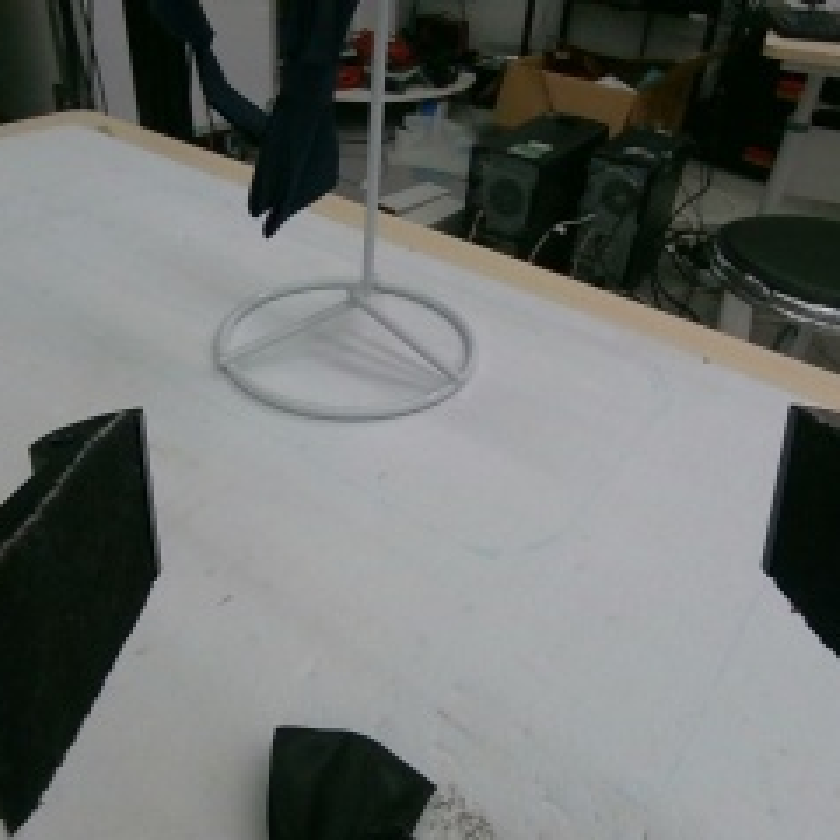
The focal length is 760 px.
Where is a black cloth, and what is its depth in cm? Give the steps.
Pixel: (348, 796)
Edge pixels: (271, 784), (432, 784)
Size in the image = 432 - 271 = 161 px
Actual size ~ 4.4 cm
Distance = focal length * actual size / size in the image = 760 * 4.4 / 161 = 20.8 cm
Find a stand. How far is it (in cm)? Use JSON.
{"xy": [281, 393], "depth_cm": 36.9}
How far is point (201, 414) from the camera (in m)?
0.353
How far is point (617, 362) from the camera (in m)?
0.405
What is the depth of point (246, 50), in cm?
262.3
